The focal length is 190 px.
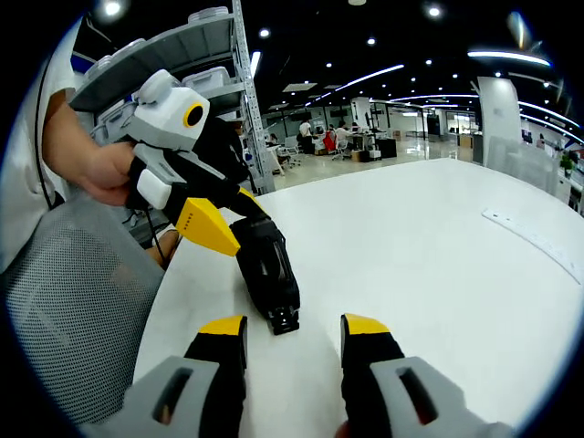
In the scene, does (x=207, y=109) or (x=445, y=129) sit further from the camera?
(x=445, y=129)

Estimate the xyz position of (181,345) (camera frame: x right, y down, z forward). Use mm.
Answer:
(-120, 124, 146)

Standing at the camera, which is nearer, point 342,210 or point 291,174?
point 342,210

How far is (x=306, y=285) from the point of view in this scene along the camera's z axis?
0.682 feet

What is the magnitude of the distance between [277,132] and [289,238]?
601.9cm

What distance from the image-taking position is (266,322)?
17.0cm

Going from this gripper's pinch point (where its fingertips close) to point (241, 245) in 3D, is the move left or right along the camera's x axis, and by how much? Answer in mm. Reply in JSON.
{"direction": "left", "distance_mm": 53}

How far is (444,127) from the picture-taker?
4.538 meters

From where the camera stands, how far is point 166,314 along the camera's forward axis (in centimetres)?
18.7

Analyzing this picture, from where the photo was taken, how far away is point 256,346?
0.146 metres

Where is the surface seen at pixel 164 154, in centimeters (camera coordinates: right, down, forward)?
(-12.9, -7.0, 14.8)

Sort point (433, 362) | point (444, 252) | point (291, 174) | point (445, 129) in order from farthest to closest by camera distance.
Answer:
point (445, 129) → point (291, 174) → point (444, 252) → point (433, 362)

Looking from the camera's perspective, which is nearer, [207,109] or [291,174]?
[207,109]

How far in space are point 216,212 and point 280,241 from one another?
0.210 ft

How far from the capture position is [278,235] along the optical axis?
0.172 meters

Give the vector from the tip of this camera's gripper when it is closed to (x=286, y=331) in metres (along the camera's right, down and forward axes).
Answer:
(-0.013, 0.032, 0.028)

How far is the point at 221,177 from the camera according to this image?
0.213m

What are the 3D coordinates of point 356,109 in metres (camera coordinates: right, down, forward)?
(1.910, -3.690, 5.120)

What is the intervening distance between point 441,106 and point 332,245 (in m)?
7.567

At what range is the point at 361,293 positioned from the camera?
18.0 centimetres

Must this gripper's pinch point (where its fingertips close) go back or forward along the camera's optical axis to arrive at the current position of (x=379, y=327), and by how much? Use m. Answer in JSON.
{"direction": "back", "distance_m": 0.040}

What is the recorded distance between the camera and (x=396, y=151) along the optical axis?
4.131 metres

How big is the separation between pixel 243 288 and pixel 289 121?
6292 millimetres

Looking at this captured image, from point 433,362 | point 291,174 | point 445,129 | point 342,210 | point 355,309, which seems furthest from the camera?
point 445,129

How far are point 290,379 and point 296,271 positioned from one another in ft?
0.438

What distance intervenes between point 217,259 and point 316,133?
6.023m

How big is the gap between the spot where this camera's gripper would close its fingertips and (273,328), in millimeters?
56
